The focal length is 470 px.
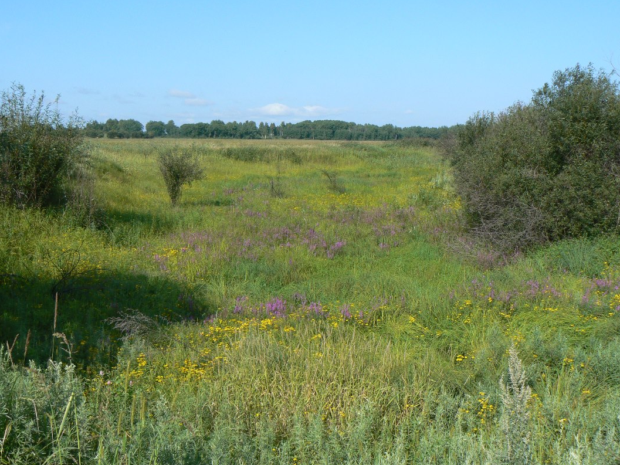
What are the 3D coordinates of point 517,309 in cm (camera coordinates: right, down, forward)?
(275, 102, 617)

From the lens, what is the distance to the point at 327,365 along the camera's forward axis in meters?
4.18

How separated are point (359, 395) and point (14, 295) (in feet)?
17.3

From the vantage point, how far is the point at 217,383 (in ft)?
13.0

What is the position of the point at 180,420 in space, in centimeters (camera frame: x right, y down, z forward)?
(-92, 135, 334)

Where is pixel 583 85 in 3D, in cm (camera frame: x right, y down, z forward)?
(547, -295, 932)

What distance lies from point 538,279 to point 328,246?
14.3ft

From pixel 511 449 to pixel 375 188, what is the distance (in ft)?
61.3

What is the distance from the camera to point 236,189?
19.0m

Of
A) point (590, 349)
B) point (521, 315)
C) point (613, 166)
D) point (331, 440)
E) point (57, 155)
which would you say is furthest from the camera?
point (57, 155)

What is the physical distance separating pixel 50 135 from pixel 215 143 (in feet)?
145

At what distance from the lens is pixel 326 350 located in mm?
4499

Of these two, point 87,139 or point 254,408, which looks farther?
point 87,139

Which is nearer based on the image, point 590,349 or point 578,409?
point 578,409

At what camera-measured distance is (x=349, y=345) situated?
4683 millimetres

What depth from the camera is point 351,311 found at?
6304 mm

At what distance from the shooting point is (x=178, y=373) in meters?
4.44

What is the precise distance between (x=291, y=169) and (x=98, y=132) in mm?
14765

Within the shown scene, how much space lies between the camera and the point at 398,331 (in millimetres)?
5749

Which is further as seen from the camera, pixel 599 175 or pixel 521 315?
pixel 599 175

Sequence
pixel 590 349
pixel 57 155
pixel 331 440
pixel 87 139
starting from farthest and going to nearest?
pixel 87 139 → pixel 57 155 → pixel 590 349 → pixel 331 440

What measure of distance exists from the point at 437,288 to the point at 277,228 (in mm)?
5231

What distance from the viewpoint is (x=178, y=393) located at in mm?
3864
